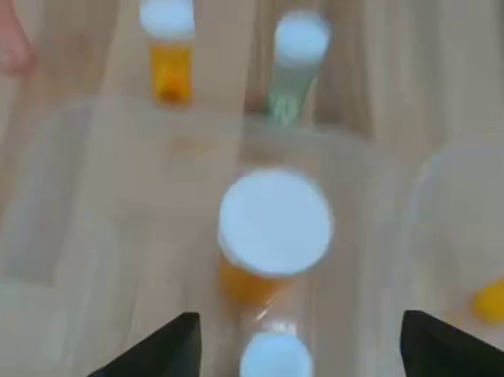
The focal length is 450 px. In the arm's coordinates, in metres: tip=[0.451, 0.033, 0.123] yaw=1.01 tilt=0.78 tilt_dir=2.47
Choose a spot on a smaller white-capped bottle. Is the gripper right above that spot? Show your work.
Smaller white-capped bottle: pixel (276, 367)
Going straight down, the gripper lands at: (255, 365)
Offset right in the picture ≈ 0.008 m
Offset up in the picture ≈ -0.001 m
Picture right, in the arm's axes = (cos(yaw), sin(yaw)) = (cos(1.01), sin(1.01)) = (0.532, 0.847)
Picture up, in the arm's axes = (-sin(yaw), cos(yaw)) = (-0.847, 0.532)
Move = offset right × picture right + offset up × picture up = 0.008 × (0.532, 0.847) + (-0.001) × (-0.847, 0.532) = (0.005, 0.006) m
Goal = tip + move = (0.451, 0.033) + (0.005, 0.006) = (0.456, 0.039) m
Distance to move = √(0.005² + 0.006²) = 0.008 m
Lined up (within 0.02 m)? 0.008 < 0.02, so yes
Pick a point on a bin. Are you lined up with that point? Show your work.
Bin: pixel (379, 180)
Going straight down, the gripper lands at: (255, 365)
Offset right in the picture ≈ 0.083 m
Offset up in the picture ≈ 0.120 m
Picture right, in the arm's axes = (cos(yaw), sin(yaw)) = (cos(1.01), sin(1.01)) = (0.532, 0.847)
Picture up, in the arm's axes = (-sin(yaw), cos(yaw)) = (-0.847, 0.532)
Move = offset right × picture right + offset up × picture up = 0.083 × (0.532, 0.847) + 0.120 × (-0.847, 0.532) = (-0.057, 0.134) m
Goal = tip + move = (0.451, 0.033) + (-0.057, 0.134) = (0.394, 0.167) m
Distance to move = √((-0.057)² + 0.134²) = 0.146 m
Lined up (within 0.02 m)? 0.146 ≥ 0.02, so no
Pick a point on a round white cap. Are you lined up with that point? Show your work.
Round white cap: pixel (273, 237)
Going straight down, the gripper lands at: (255, 365)
Offset right in the picture ≈ 0.006 m
Offset up in the picture ≈ 0.046 m
Picture right, in the arm's axes = (cos(yaw), sin(yaw)) = (cos(1.01), sin(1.01)) = (0.532, 0.847)
Picture up, in the arm's axes = (-sin(yaw), cos(yaw)) = (-0.847, 0.532)
Move = offset right × picture right + offset up × picture up = 0.006 × (0.532, 0.847) + 0.046 × (-0.847, 0.532) = (-0.036, 0.030) m
Goal = tip + move = (0.451, 0.033) + (-0.036, 0.030) = (0.415, 0.063) m
Distance to move = √((-0.036)² + 0.030²) = 0.047 m
Lined up (within 0.02 m)? 0.047 ≥ 0.02, so no
